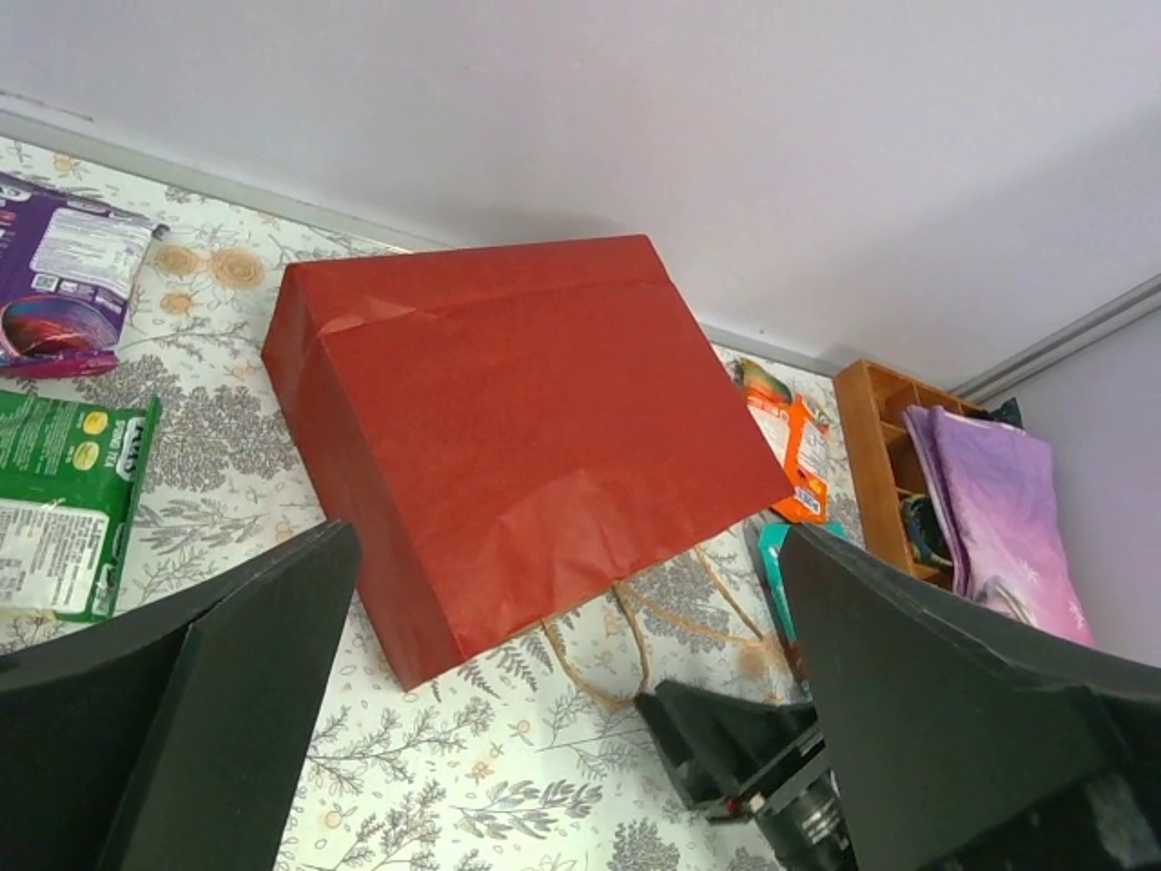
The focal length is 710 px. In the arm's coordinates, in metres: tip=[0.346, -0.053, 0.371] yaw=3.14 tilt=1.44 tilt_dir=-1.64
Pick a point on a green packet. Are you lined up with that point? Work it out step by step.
Green packet: at (75, 458)
Spot straight below the gripper: (285, 752)
Error right in the picture ≈ -0.152 m
Error up in the picture ≈ 0.147 m
Picture right, in the arm's axes = (cos(yaw), sin(yaw)) = (cos(3.14), sin(3.14)) = (-1.000, 0.002)
Picture up, in the arm's axes = (-sin(yaw), cos(yaw)) = (-0.002, -1.000)
Move = error right * picture right + error up * picture up = -0.152 * (-1.000, 0.002) + 0.147 * (-0.002, -1.000) = (0.152, -0.147) m
Goal = tip + move = (0.346, -0.053) + (0.152, -0.147) = (0.498, -0.200) m
Length of the move = sqrt(0.152^2 + (-0.147)^2) = 0.211 m
Lined up (within 0.02 m)? 0.211 >= 0.02, so no
